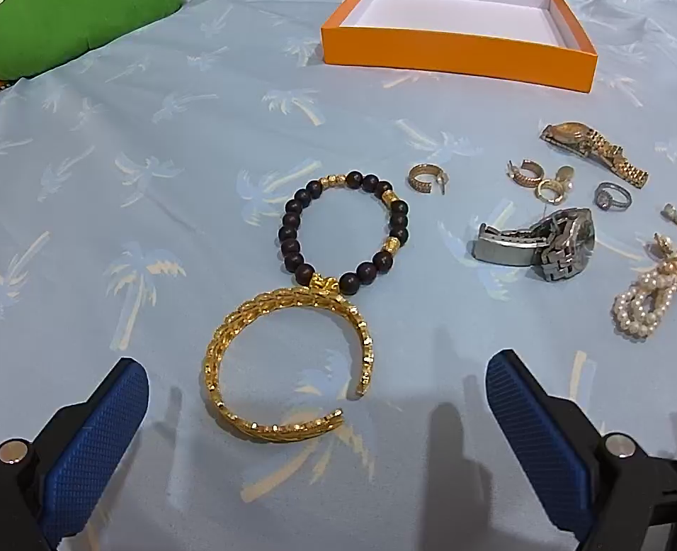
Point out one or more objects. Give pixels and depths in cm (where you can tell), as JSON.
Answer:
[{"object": "steel watch", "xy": [544, 244], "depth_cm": 16.1}, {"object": "gold cuff bangle", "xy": [289, 364]}, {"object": "pearl strand", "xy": [658, 286]}, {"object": "silver ring", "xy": [613, 196]}, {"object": "black bead bracelet", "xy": [346, 226]}, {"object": "empty orange box", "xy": [456, 52], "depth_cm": 26.8}]

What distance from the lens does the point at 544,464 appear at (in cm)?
7.9

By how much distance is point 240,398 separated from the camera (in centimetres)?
14.2

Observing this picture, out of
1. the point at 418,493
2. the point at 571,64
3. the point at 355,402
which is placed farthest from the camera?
the point at 571,64

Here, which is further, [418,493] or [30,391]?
[30,391]

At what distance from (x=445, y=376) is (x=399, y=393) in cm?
1.7

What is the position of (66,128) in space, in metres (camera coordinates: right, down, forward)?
(-0.217, -0.113, 0.284)

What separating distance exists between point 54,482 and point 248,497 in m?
0.070

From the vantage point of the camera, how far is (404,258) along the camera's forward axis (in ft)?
0.580

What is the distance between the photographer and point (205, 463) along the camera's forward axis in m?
0.127

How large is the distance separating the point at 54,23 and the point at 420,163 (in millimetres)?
485

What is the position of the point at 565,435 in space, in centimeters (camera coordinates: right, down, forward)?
(4.6, 3.3, 7.5)

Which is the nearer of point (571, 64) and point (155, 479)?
point (155, 479)

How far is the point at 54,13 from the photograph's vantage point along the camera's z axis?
376 millimetres

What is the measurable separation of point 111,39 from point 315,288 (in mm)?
482

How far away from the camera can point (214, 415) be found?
138 mm

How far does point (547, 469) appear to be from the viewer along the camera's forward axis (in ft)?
0.253

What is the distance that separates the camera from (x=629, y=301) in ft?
0.487
